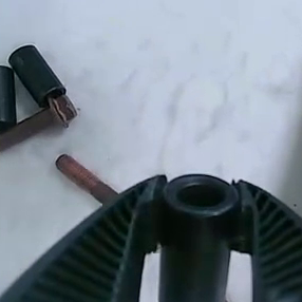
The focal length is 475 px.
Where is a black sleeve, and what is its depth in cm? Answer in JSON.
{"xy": [197, 271], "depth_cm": 12.3}
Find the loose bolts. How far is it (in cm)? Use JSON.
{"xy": [4, 143], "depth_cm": 26.1}
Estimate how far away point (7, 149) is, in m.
0.267
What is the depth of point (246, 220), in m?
0.120
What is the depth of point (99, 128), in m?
0.273
